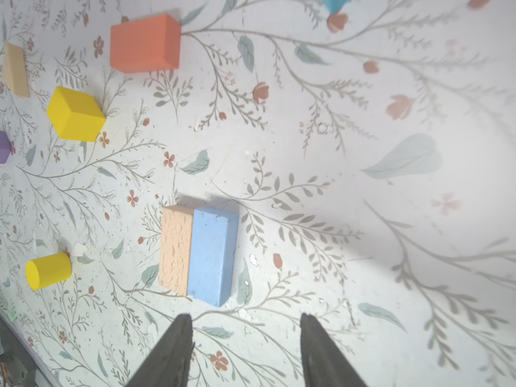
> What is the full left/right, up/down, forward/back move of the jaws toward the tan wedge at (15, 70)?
left by 263 mm, up by 93 mm, forward by 237 mm
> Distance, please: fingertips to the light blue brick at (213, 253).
65 mm
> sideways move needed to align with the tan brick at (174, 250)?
left by 51 mm
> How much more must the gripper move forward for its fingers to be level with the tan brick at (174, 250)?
74 mm
